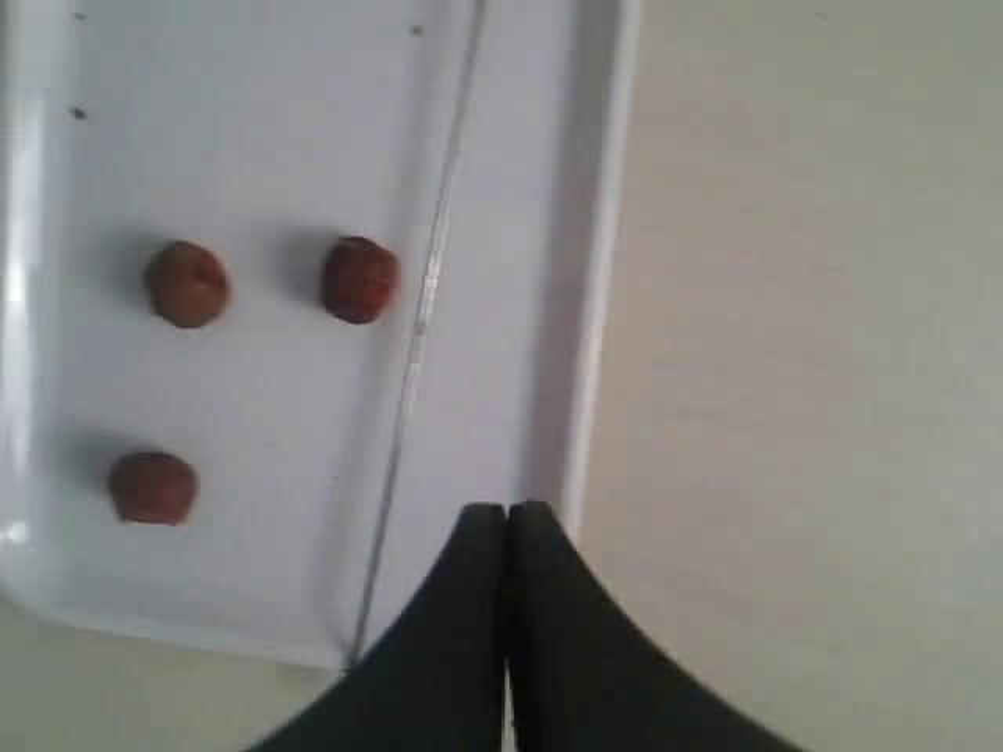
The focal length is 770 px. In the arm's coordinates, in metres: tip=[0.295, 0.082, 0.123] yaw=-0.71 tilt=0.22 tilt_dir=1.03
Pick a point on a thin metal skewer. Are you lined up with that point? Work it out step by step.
Thin metal skewer: at (450, 168)
Spot straight below the gripper: (512, 390)
Offset right in the picture ≈ -0.022 m
Offset up in the picture ≈ 0.071 m
Picture right, in the arm's axes = (cos(yaw), sin(yaw)) = (cos(-0.71), sin(-0.71)) = (0.758, -0.652)
Picture up, in the arm's axes = (-sin(yaw), cos(yaw)) = (0.652, 0.758)
Move = offset right × picture right + offset up × picture up = -0.022 × (0.758, -0.652) + 0.071 × (0.652, 0.758) = (0.030, 0.068) m
Target = tip + move = (0.295, 0.082) + (0.030, 0.068) = (0.325, 0.150) m
Distance to move = √(0.030² + 0.068²) = 0.074 m
Lined up (within 0.02 m)? 0.074 ≥ 0.02, so no
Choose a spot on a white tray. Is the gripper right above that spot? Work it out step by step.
White tray: at (253, 129)
Spot straight below the gripper: (512, 390)
Offset right in the picture ≈ -0.086 m
Offset up in the picture ≈ 0.082 m
Picture right, in the arm's axes = (cos(yaw), sin(yaw)) = (cos(-0.71), sin(-0.71)) = (0.758, -0.652)
Picture up, in the arm's axes = (-sin(yaw), cos(yaw)) = (0.652, 0.758)
Move = offset right × picture right + offset up × picture up = -0.086 × (0.758, -0.652) + 0.082 × (0.652, 0.758) = (-0.012, 0.118) m
Target = tip + move = (0.295, 0.082) + (-0.012, 0.118) = (0.283, 0.200) m
Distance to move = √((-0.012)² + 0.118²) = 0.119 m
Lined up (within 0.02 m)? 0.119 ≥ 0.02, so no
